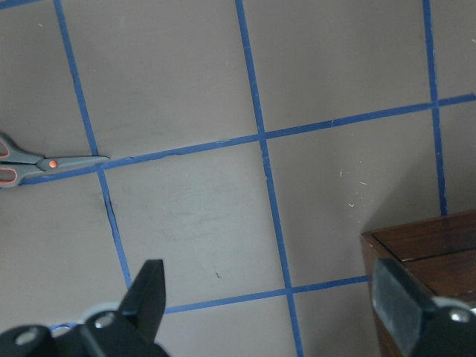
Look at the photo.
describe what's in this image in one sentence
A wrist camera view looks down on a grey surface crossed by a grid of blue lines, with scissors at the left, a brown box-like object at the lower right and dark gripper fingers along the bottom edge.
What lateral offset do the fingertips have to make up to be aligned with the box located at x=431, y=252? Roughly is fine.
right: 20 cm
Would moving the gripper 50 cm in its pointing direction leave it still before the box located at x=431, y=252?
nope
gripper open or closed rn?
The gripper is open.
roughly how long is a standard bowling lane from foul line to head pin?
About 60 feet (18.3 m)
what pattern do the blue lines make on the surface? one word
Grid
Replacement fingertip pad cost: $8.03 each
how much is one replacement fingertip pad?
$8.03 each
